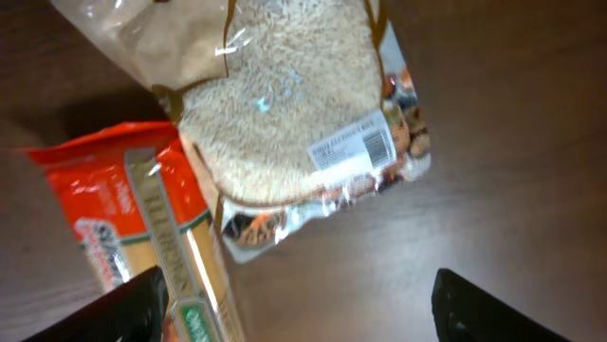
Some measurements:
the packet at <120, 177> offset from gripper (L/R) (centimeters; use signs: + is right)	-10.3
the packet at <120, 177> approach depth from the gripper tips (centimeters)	8.4
